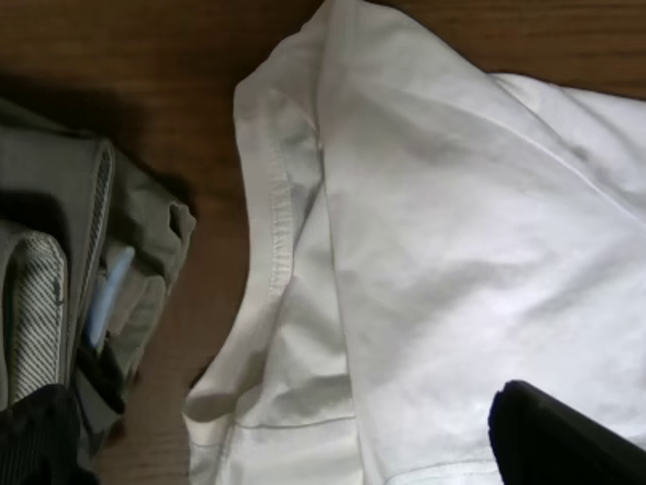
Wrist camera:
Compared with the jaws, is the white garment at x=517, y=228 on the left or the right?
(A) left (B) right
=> (B)
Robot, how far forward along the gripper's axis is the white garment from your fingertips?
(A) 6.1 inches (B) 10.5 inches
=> (A)
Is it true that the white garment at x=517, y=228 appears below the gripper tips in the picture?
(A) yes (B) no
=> (B)
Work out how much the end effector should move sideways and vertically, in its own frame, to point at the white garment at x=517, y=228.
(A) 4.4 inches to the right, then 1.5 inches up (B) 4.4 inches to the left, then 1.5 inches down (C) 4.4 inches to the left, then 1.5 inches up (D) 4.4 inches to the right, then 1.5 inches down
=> (D)
